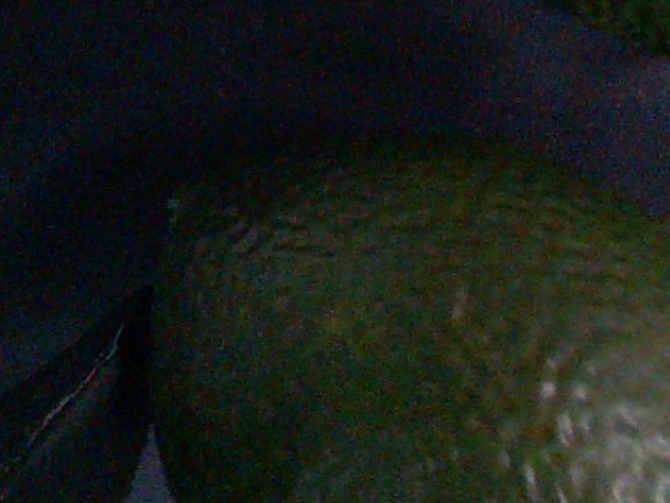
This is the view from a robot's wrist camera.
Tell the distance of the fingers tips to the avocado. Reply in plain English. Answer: It measures 39 millimeters.
